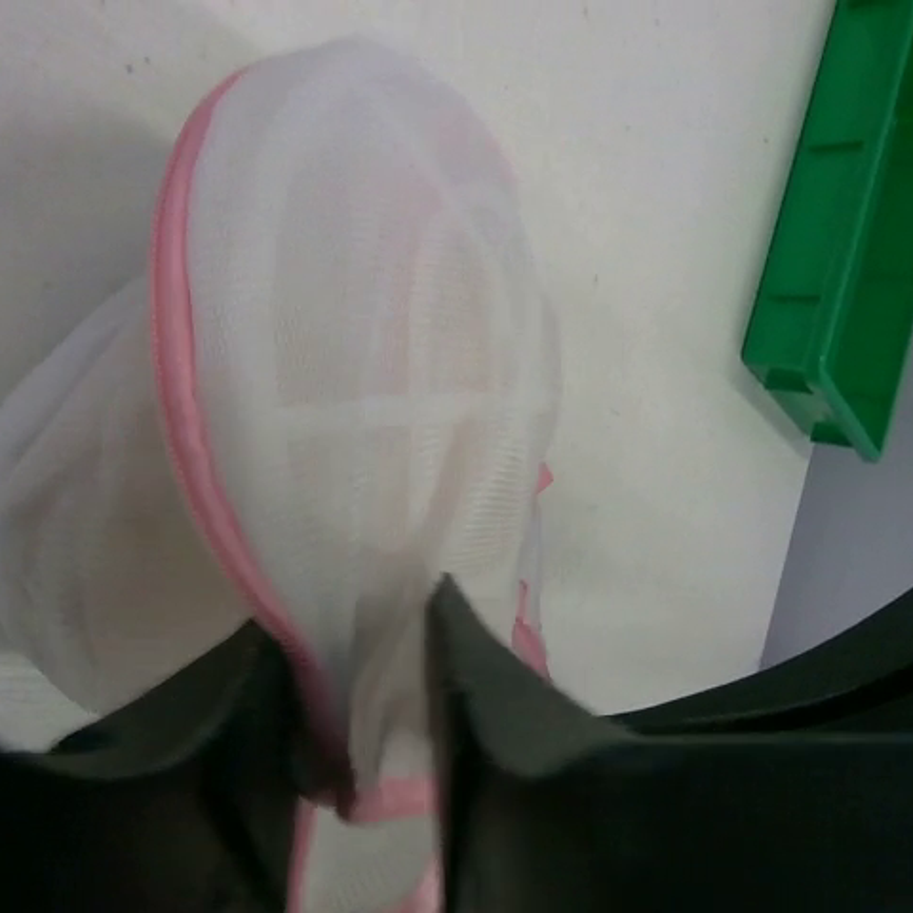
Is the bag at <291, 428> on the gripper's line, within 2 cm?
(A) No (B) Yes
A
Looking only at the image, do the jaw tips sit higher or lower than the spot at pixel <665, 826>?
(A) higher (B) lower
A
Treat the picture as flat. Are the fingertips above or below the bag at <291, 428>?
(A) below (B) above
A
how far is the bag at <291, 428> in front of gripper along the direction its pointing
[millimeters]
8 mm
